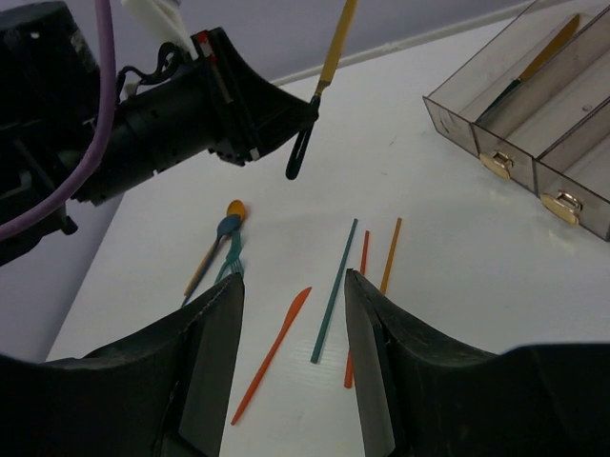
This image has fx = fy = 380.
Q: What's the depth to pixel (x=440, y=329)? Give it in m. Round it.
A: 0.38
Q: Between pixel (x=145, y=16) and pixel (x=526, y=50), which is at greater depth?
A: pixel (x=526, y=50)
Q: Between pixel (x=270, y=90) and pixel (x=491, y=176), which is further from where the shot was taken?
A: pixel (x=491, y=176)
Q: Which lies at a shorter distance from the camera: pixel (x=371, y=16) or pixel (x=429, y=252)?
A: pixel (x=429, y=252)
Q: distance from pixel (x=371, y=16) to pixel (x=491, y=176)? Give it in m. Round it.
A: 0.37
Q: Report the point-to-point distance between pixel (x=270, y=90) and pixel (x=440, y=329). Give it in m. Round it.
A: 0.28
